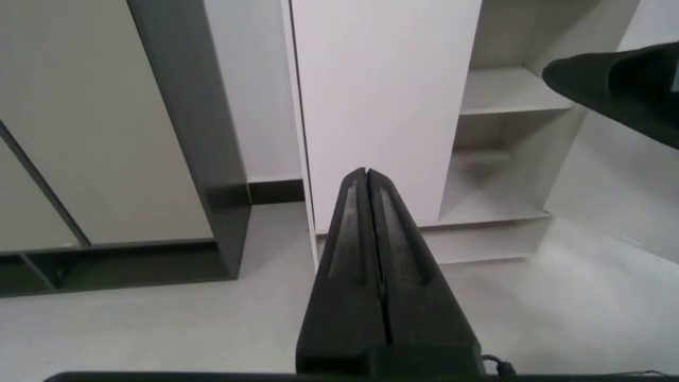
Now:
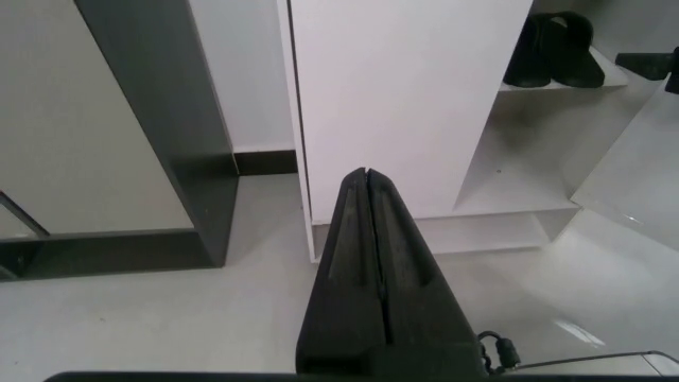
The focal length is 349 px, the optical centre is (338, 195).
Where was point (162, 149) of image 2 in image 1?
[193, 163]
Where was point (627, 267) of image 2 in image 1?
[608, 275]
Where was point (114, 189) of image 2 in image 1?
[150, 200]
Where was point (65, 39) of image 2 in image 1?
[132, 75]
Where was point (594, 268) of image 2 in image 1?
[577, 277]
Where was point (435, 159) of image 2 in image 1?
[417, 170]
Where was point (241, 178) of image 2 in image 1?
[253, 207]
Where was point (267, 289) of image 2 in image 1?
[276, 298]
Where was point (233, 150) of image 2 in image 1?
[248, 180]
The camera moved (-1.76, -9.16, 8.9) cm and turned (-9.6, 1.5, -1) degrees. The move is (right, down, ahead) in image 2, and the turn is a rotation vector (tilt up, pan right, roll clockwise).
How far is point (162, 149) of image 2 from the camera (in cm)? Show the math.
In image 1: (193, 163)
Lens distortion: small
With the camera's turn undone = (193, 163) rotated by (9.6, -1.5, 1) degrees = (179, 99)
Shift in y = 99 - 149 = -50 px
Pixels from centre = 99 - 195 = -96 px
Depth = (focal length * move down - pixels from centre * move ahead) / shift = (349 * (-9.16) - (-96) * 8.9) / (-50) = (-3196.84 - (-854.4)) / (-50) = -2342.44 / (-50) = 46.8 cm
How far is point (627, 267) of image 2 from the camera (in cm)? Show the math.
In image 1: (608, 275)
Lens distortion: small
With the camera's turn undone = (608, 275) rotated by (9.6, -1.5, 1) degrees = (587, 219)
Shift in y = 219 - 267 = -48 px
Pixels from centre = 219 - 195 = 24 px
Depth = (focal length * move down - pixels from centre * move ahead) / shift = (349 * (-9.16) - 24 * 8.9) / (-48) = (-3196.84 - 213.6) / (-48) = -3410.44 / (-48) = 71.1 cm
